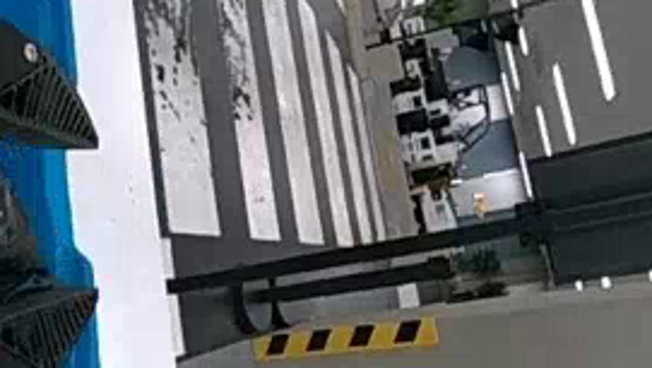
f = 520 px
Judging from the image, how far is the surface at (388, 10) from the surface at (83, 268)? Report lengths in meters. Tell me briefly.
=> Around 8.20 m, point to point.
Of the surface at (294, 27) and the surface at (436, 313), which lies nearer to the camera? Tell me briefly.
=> It's the surface at (436, 313).
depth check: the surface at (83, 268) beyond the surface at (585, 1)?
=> No.
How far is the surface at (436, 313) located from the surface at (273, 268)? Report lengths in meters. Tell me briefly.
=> About 1.01 m apart.
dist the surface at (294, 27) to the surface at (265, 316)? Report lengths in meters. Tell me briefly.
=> Looks like 2.53 m.
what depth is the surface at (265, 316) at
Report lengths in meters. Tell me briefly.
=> Its depth is about 2.40 m.
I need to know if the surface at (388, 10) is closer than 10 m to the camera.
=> Yes.
